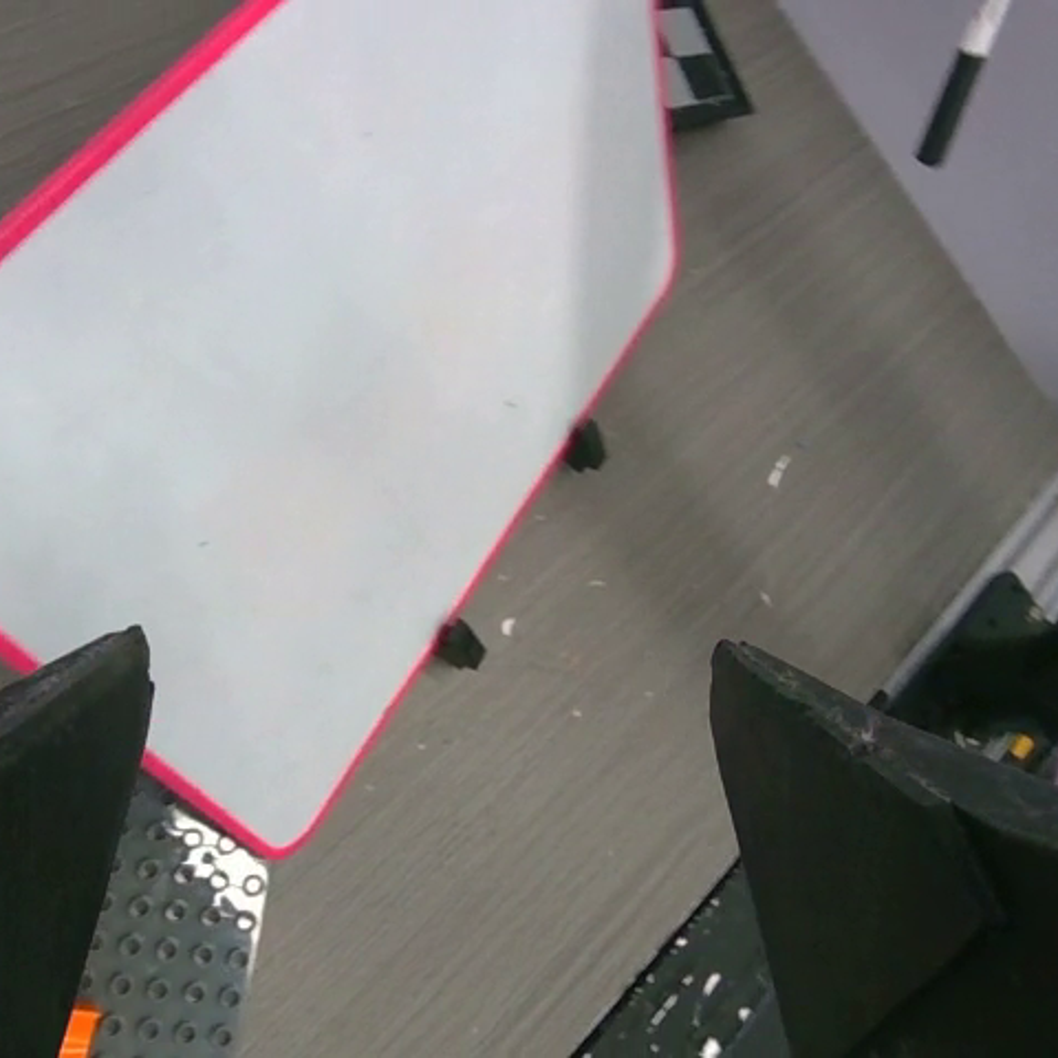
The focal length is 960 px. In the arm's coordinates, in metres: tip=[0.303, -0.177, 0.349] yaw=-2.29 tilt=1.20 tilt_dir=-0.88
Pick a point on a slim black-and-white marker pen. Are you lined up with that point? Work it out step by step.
Slim black-and-white marker pen: at (933, 148)
Going straight down, the gripper lands at: (202, 748)
Error right in the picture ≈ 0.249 m
Error up in the picture ≈ 0.232 m
Picture right, in the arm's axes = (cos(yaw), sin(yaw)) = (cos(-2.29), sin(-2.29)) = (-0.659, -0.752)
Picture up, in the arm's axes = (-sin(yaw), cos(yaw)) = (0.752, -0.659)
Move = error right × picture right + error up × picture up = 0.249 × (-0.659, -0.752) + 0.232 × (0.752, -0.659) = (0.010, -0.340) m
Target = tip + move = (0.303, -0.177) + (0.010, -0.340) = (0.313, -0.517) m
Distance to move = √(0.010² + (-0.340)²) = 0.340 m
Lined up (within 0.02 m)? 0.340 ≥ 0.02, so no
